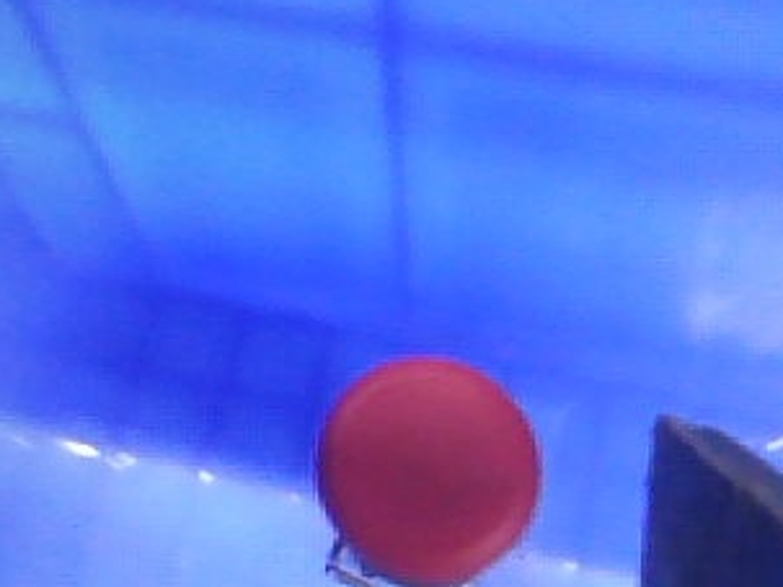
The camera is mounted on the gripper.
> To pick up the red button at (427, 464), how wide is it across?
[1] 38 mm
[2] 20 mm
[1]
